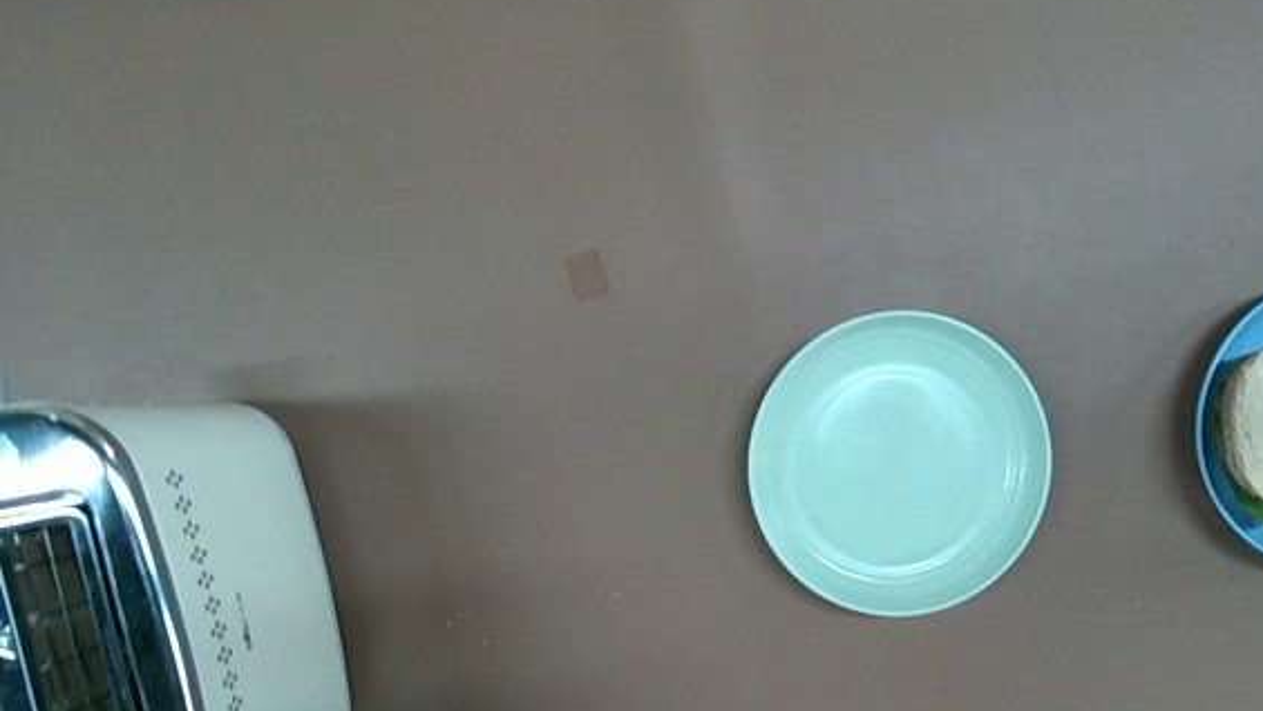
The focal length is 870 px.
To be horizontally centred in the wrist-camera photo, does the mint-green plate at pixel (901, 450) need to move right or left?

Left

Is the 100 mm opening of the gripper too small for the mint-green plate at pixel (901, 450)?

Yep

